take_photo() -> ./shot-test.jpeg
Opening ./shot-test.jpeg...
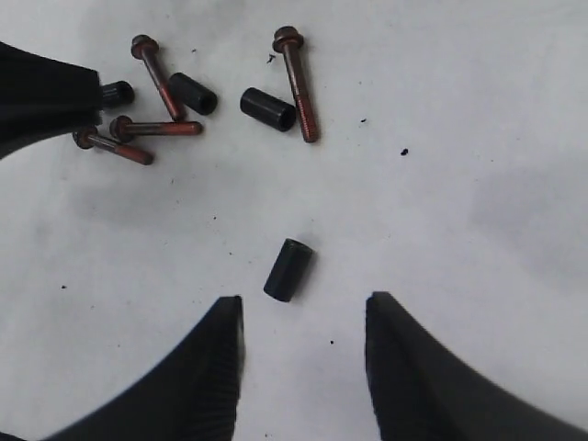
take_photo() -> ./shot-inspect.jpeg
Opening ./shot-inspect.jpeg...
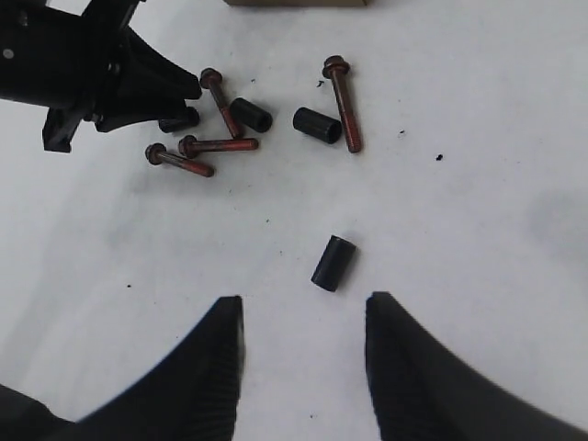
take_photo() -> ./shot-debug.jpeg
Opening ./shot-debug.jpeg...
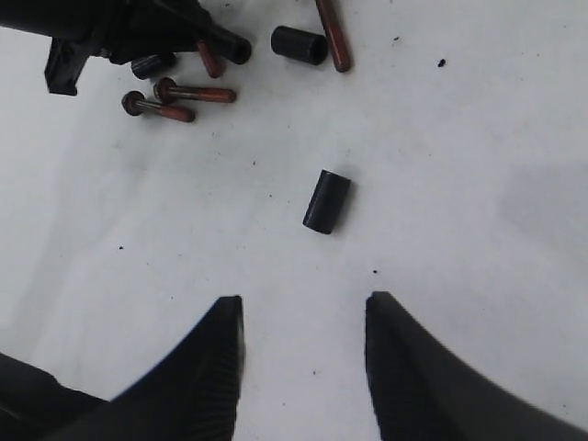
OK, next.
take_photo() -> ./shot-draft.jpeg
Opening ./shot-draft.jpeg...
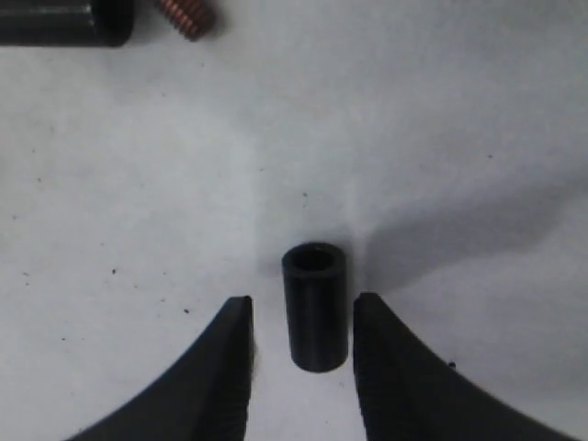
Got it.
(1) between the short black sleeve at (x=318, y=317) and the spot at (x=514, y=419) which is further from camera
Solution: the short black sleeve at (x=318, y=317)
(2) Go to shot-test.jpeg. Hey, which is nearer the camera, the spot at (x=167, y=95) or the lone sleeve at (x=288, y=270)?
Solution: the lone sleeve at (x=288, y=270)
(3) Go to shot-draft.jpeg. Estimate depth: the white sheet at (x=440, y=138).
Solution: 11.4 centimeters
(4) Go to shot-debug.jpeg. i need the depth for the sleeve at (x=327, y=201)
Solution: 25.4 centimeters
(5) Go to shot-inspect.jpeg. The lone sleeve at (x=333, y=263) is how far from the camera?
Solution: 29.1 centimeters
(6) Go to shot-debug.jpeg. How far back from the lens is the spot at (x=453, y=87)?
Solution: 23.8 centimeters
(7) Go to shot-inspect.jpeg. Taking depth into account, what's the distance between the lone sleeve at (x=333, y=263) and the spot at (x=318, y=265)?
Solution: 1.2 centimeters
